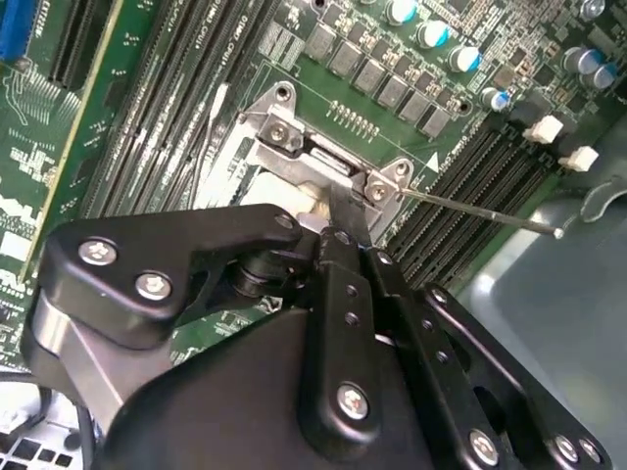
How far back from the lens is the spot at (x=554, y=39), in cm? Approximately 14.0 centimetres.
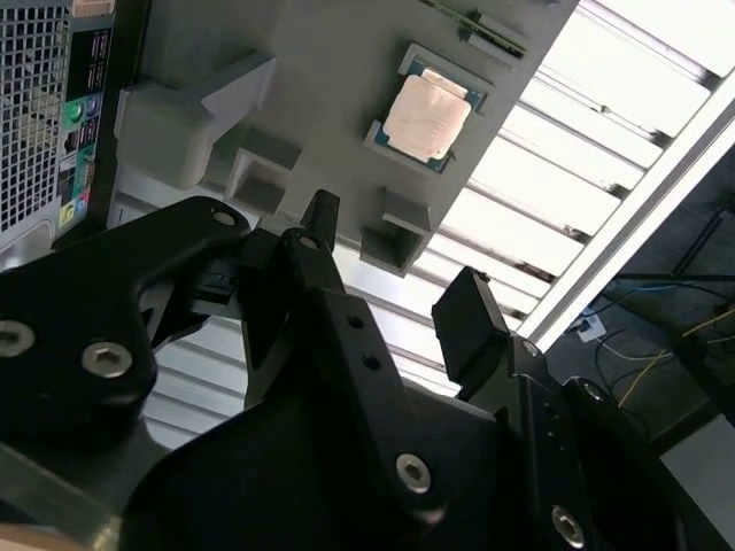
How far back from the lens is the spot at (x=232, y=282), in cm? Approximately 10.4 centimetres.
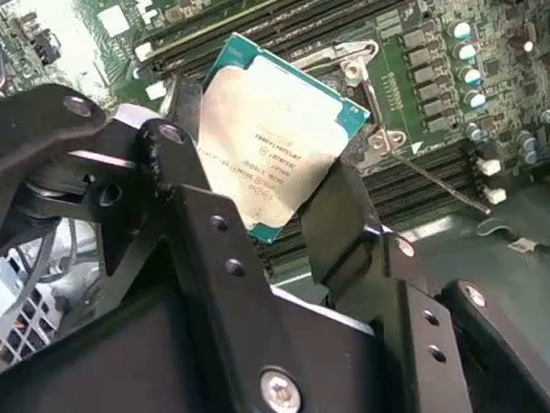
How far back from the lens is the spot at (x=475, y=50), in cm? Approximately 27.7 centimetres.
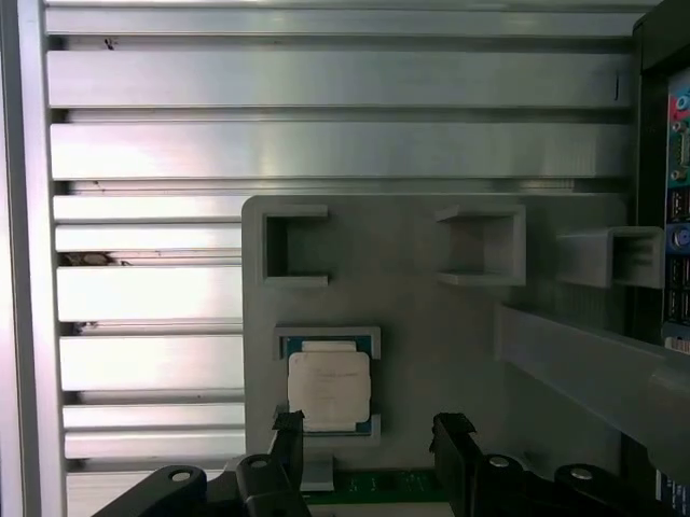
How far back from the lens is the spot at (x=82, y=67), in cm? Approximately 23.2 centimetres.
